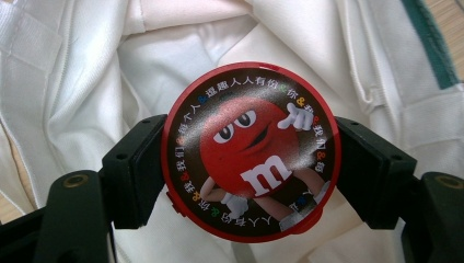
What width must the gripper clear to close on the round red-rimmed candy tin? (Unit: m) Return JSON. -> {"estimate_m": 0.066}
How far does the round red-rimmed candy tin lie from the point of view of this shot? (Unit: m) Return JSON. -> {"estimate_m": 0.087}
